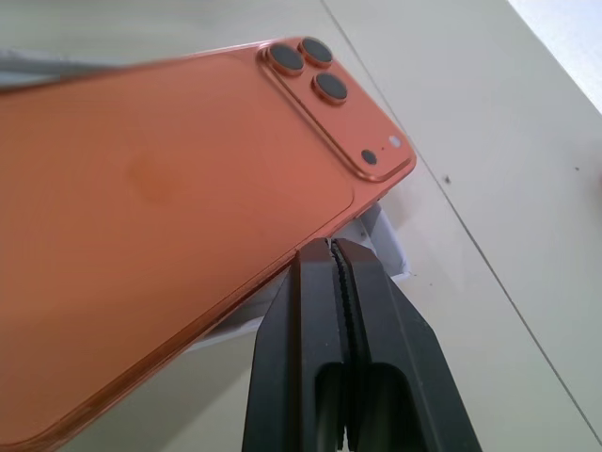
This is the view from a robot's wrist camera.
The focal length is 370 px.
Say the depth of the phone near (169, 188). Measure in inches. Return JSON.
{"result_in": 4.0}

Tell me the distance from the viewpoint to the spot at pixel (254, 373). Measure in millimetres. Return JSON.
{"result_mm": 60}

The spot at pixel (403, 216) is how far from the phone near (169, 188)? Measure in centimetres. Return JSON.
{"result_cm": 12.1}

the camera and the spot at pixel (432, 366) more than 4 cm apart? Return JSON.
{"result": true}

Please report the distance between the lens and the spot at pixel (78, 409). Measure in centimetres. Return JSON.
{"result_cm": 7.1}

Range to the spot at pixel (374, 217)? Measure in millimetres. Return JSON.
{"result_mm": 152}

